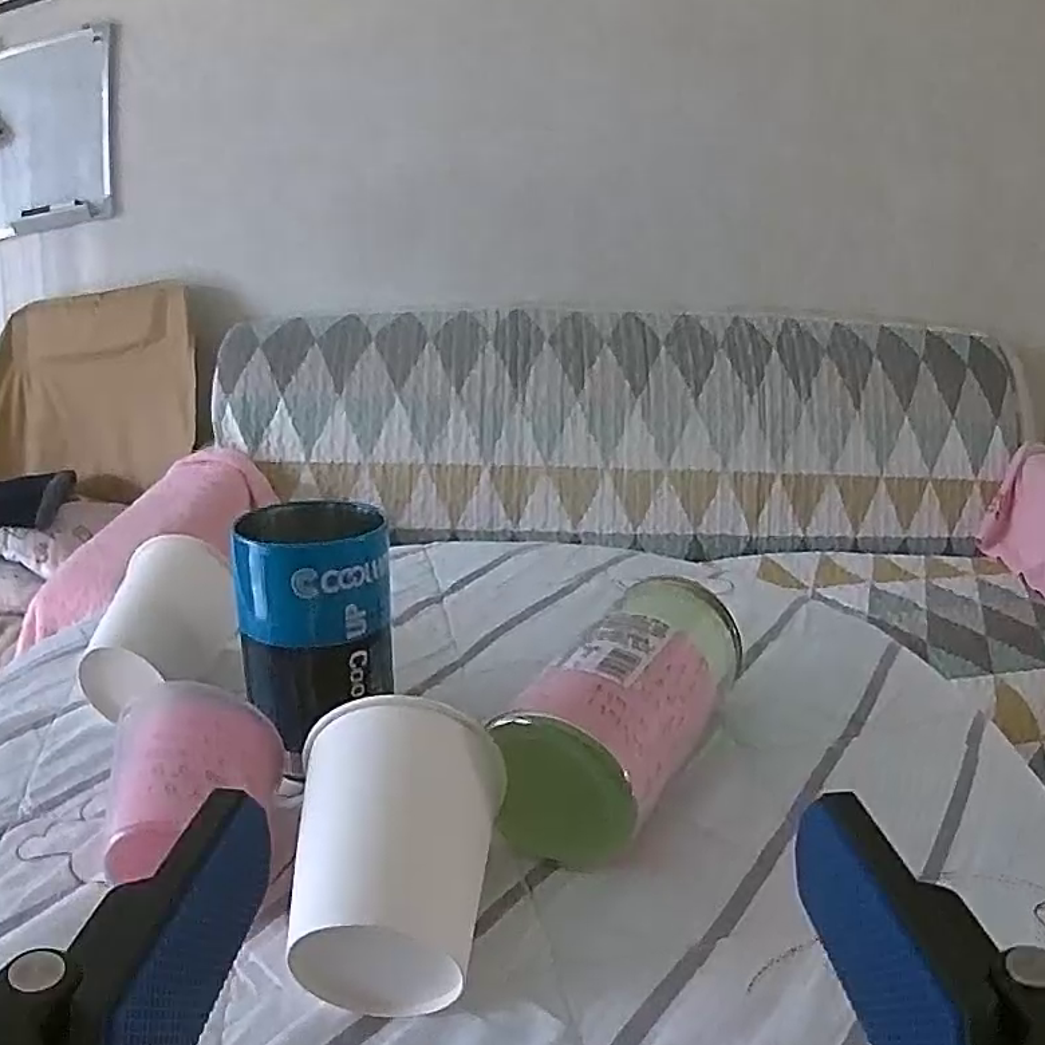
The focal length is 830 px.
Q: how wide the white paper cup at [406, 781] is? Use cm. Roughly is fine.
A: 6
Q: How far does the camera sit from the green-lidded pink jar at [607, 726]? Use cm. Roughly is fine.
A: 27
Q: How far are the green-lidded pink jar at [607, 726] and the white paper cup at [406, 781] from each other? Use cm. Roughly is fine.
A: 7
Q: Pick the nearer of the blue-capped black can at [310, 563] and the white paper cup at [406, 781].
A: white paper cup
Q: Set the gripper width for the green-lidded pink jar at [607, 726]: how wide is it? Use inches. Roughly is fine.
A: 2
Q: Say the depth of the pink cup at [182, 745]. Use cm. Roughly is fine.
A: 26
